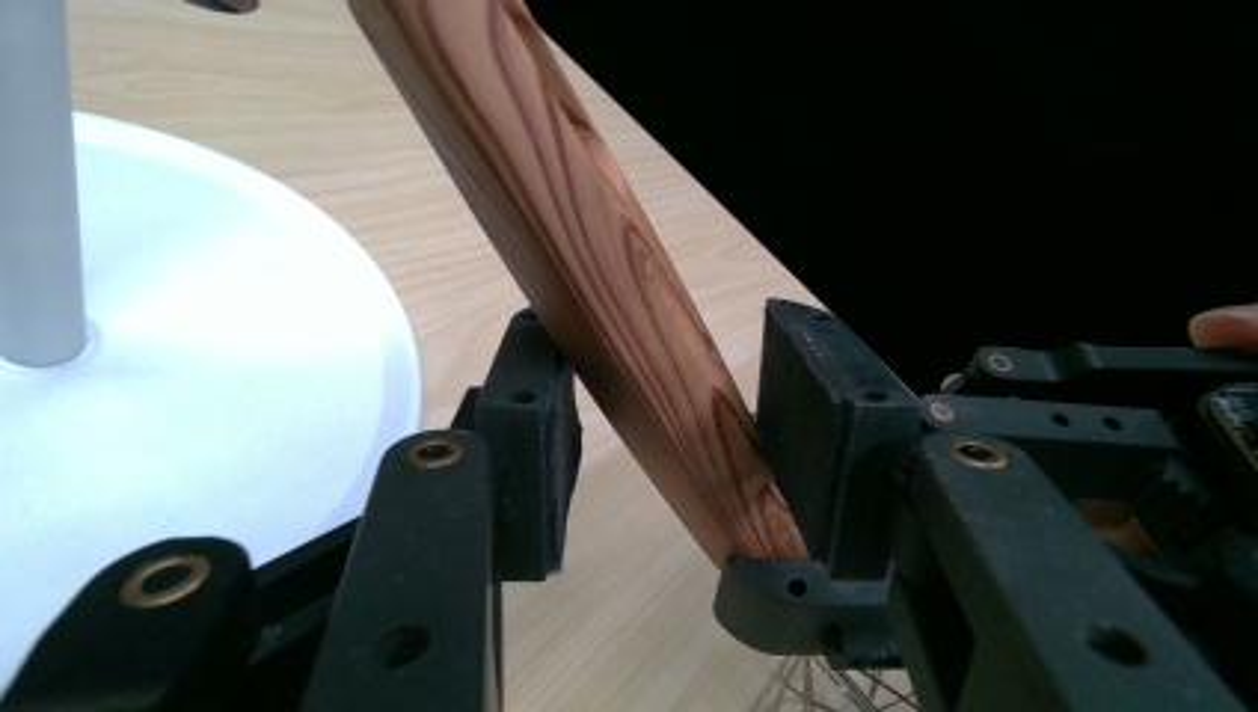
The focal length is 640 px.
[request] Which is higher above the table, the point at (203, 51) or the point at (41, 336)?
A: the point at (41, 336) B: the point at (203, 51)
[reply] A
